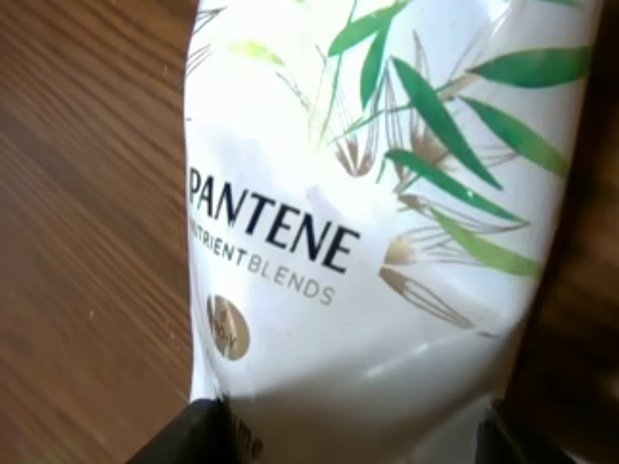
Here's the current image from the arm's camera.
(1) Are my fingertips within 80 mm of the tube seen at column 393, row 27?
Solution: yes
